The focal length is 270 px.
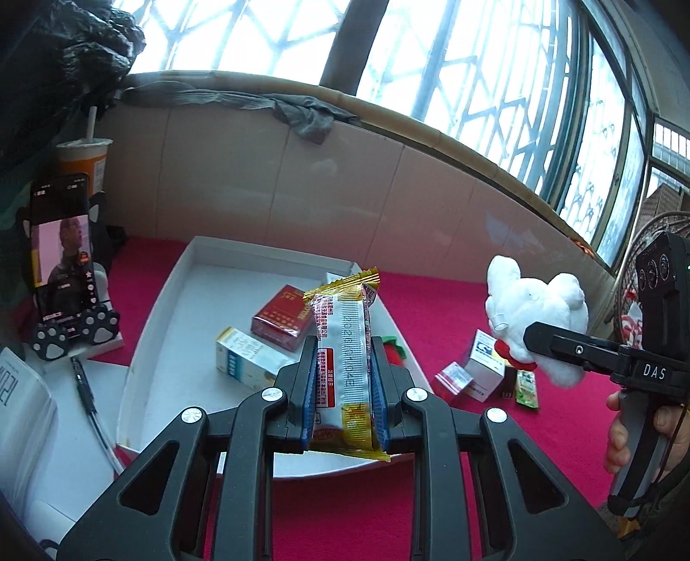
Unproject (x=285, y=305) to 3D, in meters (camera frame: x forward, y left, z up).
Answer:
(0.300, 0.064, -0.025)

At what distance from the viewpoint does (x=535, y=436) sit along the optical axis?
0.235 metres

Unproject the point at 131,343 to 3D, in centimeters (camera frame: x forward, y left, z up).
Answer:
(19.8, 20.7, -6.0)

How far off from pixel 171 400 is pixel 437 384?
0.256m

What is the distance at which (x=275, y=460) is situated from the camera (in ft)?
0.539

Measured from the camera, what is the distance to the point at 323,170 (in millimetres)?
405

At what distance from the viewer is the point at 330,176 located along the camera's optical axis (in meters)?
0.413

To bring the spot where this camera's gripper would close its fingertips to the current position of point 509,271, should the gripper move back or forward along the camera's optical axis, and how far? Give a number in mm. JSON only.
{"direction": "forward", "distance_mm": 45}

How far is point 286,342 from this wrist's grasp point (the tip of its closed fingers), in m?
0.149

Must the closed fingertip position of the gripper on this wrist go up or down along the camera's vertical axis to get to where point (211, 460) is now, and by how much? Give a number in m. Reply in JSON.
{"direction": "down", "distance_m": 0.019}

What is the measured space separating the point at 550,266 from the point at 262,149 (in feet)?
3.298

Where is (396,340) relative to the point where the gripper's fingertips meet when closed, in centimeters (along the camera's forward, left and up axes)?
(13.3, -5.6, -2.4)

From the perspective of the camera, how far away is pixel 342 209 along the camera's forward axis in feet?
1.478

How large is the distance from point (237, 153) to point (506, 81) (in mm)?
912

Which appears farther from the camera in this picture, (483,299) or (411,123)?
(483,299)

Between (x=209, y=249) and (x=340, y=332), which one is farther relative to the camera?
(x=209, y=249)

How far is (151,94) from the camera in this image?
0.795ft

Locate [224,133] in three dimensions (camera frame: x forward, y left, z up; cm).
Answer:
(32.5, 17.6, 22.4)

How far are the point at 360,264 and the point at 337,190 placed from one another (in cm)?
15.6

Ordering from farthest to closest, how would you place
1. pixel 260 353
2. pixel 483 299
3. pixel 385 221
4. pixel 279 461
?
pixel 483 299
pixel 385 221
pixel 260 353
pixel 279 461

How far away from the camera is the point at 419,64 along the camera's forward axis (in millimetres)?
513

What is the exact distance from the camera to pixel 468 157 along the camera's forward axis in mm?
499

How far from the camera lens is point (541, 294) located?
14.2cm

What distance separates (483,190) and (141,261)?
67.0cm

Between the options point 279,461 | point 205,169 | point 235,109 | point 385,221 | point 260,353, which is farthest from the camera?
point 385,221

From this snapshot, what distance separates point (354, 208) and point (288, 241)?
0.425ft

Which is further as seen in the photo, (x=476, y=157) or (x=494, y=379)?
(x=476, y=157)
